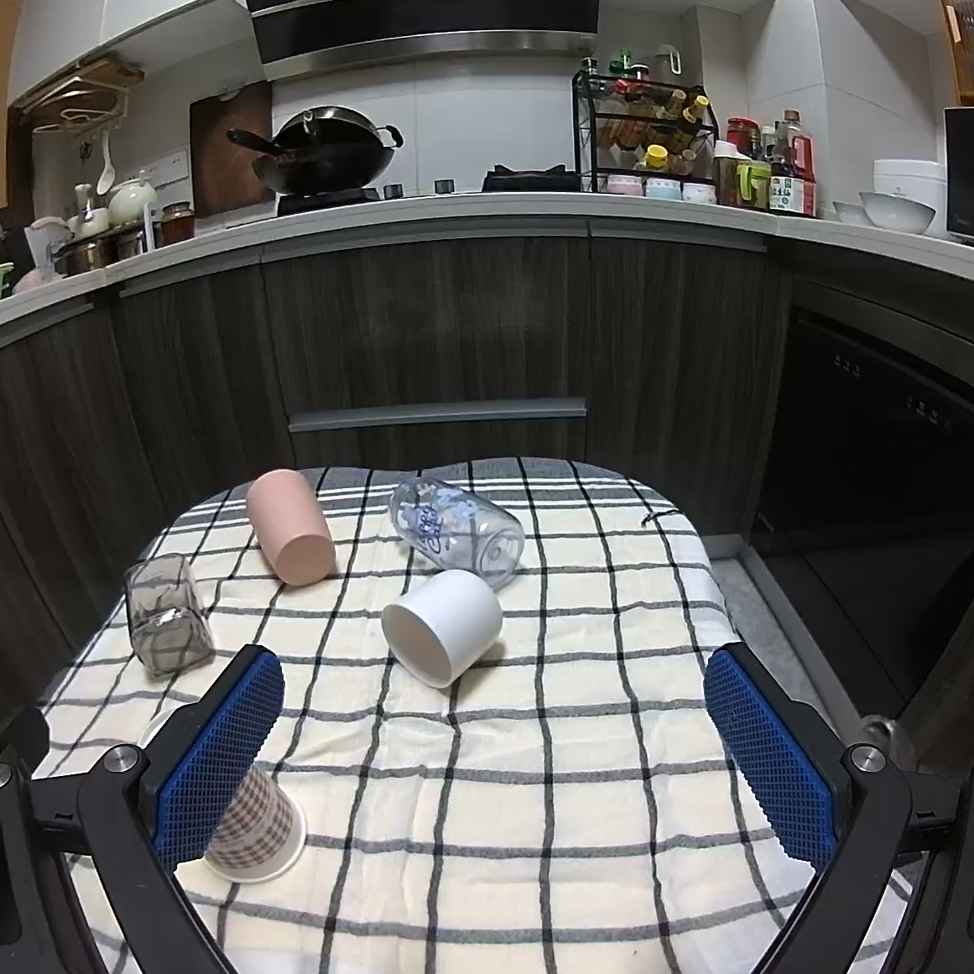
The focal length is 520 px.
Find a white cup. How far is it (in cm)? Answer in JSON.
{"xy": [441, 627], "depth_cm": 31.8}
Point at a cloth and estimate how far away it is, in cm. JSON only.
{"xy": [539, 835], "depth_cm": 24.4}
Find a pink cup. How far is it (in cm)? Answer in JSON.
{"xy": [287, 518], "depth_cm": 43.7}
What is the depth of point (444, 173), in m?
1.226
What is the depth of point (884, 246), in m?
0.499
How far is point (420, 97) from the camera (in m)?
1.102
